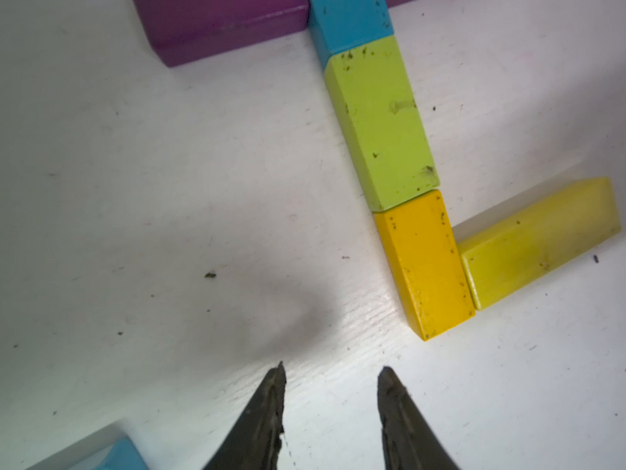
> How far into the scene is the surface at (x=582, y=152), counting from the camera in meters? No need to be exact.
around 0.13 m
> Depth estimate for the surface at (x=243, y=383), please. (in meters) No need to be exact.
around 0.12 m
> Give me the range from the camera to the surface at (x=353, y=196). (in meters) No need to be exact.
around 0.12 m
